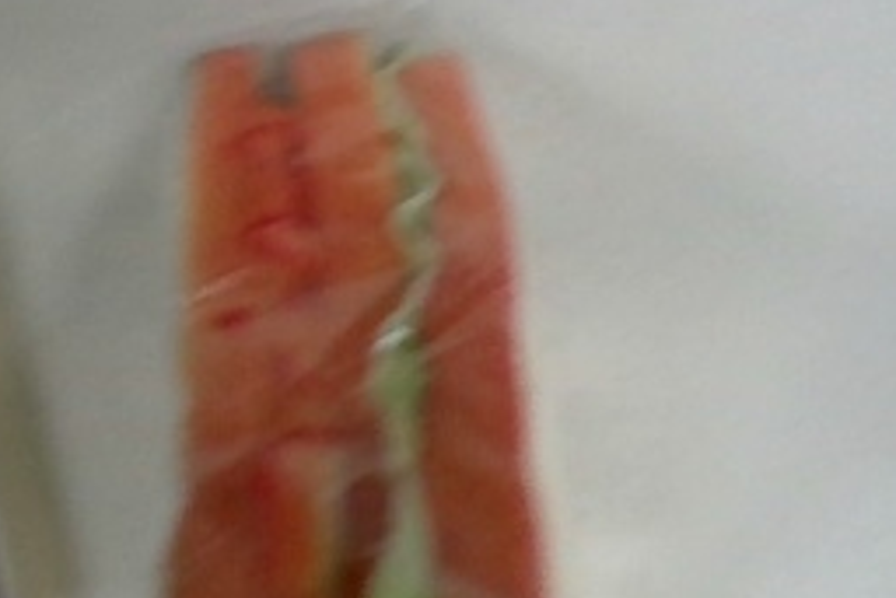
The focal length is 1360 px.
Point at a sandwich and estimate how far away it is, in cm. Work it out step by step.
Location: (358, 417)
Endpoints: (181, 449), (534, 465)
Apparent size = sqrt((534 - 181)^2 + (465 - 449)^2) = 353 px
Actual size ≈ 4.4 cm
Depth = focal length * actual size / apparent size = 1360 * 4.4 / 353 = 17.0 cm
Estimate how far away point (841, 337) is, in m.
0.24
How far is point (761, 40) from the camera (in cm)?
22.4
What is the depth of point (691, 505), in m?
0.25
